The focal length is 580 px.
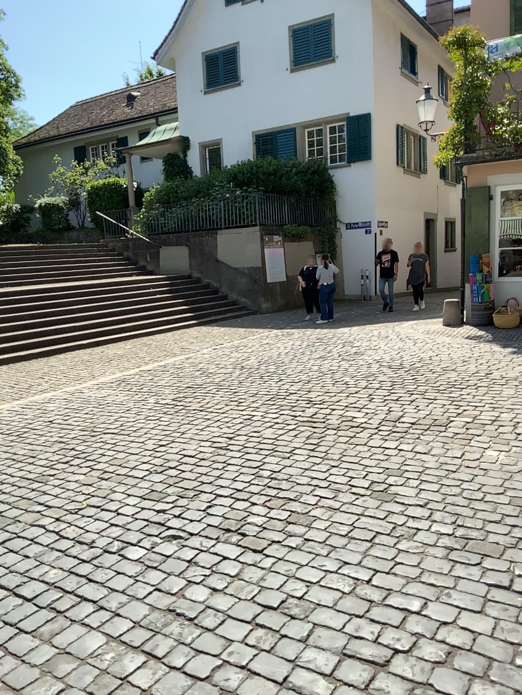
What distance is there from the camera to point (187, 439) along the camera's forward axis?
4.93 meters

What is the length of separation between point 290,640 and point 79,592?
3.73ft

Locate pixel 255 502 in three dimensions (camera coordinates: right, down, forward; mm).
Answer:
(-41, 994, 3656)

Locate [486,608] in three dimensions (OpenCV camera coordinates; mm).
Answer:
(963, 1128, 2477)

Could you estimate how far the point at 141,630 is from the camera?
2.55m

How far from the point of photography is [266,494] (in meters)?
3.77

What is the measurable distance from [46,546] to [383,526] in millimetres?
1923

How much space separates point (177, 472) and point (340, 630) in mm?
2052

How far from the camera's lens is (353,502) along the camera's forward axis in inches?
141

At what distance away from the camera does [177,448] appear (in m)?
4.75

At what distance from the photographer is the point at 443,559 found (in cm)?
288

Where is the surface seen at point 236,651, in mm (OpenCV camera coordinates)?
(-104, 1245, 2346)

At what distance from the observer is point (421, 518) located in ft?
10.9

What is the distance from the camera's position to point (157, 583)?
113 inches

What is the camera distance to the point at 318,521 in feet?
11.1
